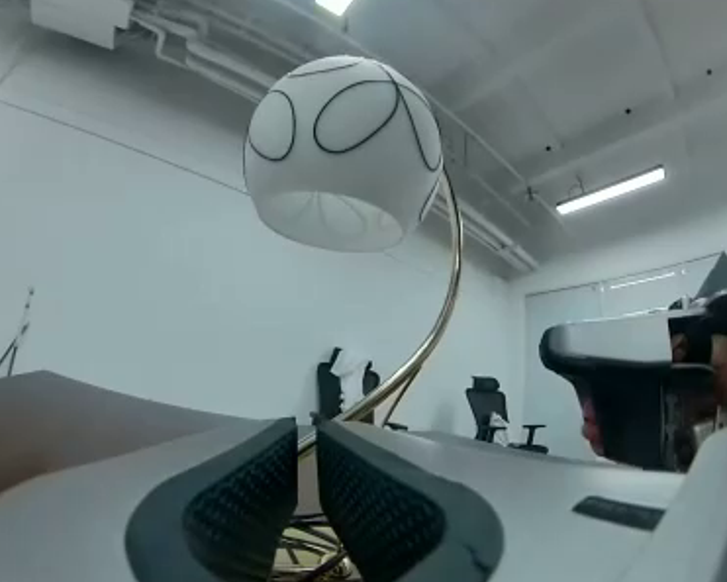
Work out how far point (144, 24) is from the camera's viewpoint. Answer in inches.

45.1 in

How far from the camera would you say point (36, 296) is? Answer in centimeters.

108.4 cm

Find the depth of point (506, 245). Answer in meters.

3.497 m

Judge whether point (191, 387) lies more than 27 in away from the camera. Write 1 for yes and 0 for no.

1

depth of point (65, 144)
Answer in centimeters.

120.3 cm

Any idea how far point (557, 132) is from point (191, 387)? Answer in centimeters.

416.3 cm

